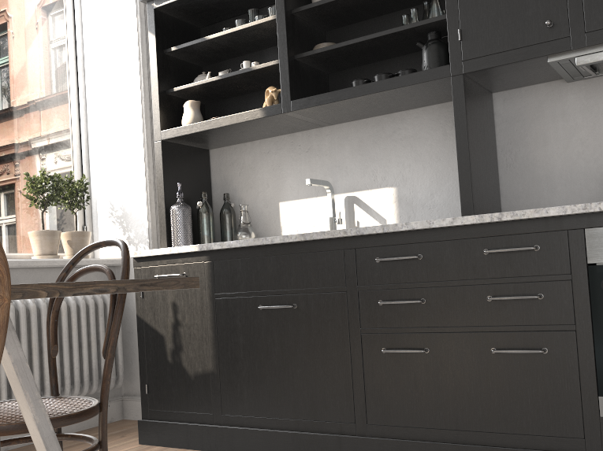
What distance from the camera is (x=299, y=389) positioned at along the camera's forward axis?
115 inches

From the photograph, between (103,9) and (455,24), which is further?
(103,9)

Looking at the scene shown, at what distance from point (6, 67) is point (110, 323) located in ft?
8.43

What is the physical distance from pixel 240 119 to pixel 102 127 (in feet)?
4.18

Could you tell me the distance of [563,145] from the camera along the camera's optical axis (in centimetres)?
301

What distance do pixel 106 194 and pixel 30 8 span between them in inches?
46.1

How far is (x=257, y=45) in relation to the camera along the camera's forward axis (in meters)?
3.70

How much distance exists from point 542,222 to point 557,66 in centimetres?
68

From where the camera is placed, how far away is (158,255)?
334 centimetres

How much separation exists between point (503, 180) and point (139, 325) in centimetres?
184

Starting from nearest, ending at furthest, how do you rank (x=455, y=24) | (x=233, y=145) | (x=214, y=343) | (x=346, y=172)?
(x=455, y=24) < (x=214, y=343) < (x=346, y=172) < (x=233, y=145)

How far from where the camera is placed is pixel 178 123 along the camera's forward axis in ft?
12.3

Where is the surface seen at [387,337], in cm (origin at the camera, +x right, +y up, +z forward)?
(33, -44, 272)

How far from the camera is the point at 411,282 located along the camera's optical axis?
2.68 m

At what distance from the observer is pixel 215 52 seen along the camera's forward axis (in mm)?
3760

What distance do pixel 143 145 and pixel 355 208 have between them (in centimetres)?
138

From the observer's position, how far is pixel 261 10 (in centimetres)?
379

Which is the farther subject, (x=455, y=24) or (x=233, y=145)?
(x=233, y=145)

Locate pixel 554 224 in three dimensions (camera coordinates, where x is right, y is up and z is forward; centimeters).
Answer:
(86, 0, 242)

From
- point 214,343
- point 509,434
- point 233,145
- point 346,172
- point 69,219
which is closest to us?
point 509,434

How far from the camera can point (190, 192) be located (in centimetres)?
379

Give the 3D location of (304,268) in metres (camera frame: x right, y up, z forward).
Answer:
(0.01, -0.18, 2.93)
